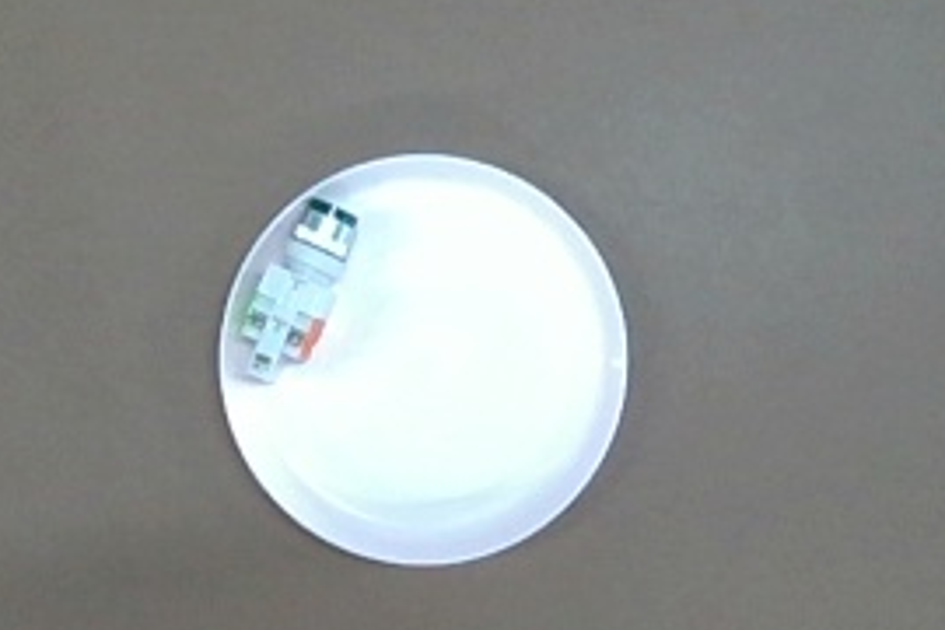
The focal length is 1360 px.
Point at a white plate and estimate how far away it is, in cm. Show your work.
Position in the image: (449, 418)
Edge pixels: (423, 155), (423, 561)
Span in pixels = 561 - 155 = 406 px
Real span ≈ 18.4 cm
Depth = focal length * real span / span in pixels = 1360 * 18.4 / 406 = 61.6 cm
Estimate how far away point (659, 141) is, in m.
0.613
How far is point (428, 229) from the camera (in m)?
0.614
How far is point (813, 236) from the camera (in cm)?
61.7
